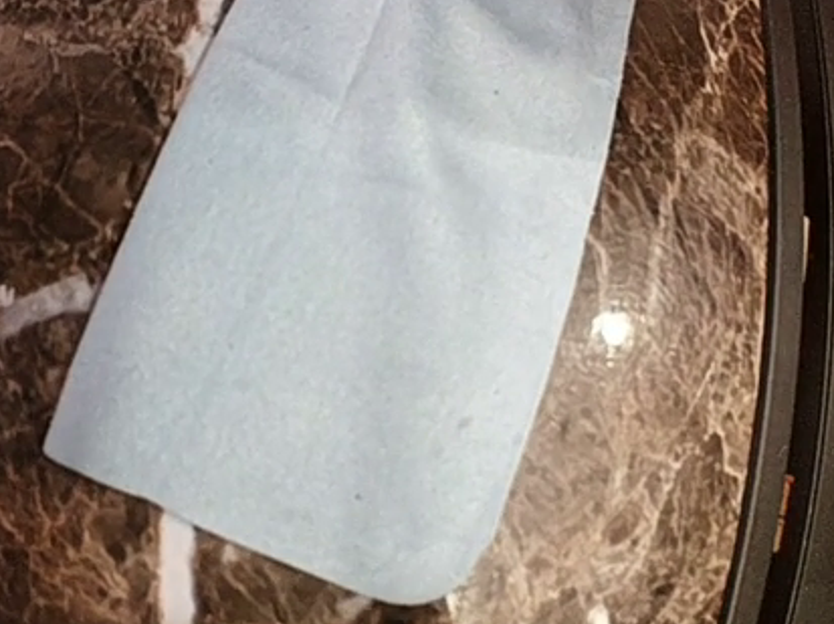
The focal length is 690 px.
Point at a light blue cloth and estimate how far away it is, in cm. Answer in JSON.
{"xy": [311, 366], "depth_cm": 10.5}
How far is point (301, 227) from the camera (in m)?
0.108
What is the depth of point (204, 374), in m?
0.103
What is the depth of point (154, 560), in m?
0.097
